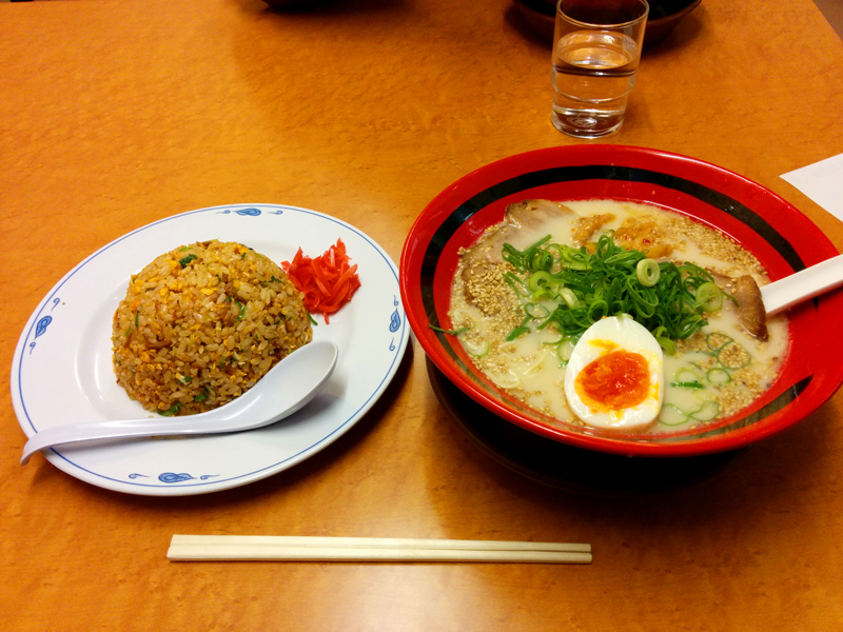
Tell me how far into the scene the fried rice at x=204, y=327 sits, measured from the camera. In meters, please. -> 0.401
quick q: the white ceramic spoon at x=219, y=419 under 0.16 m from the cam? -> No.
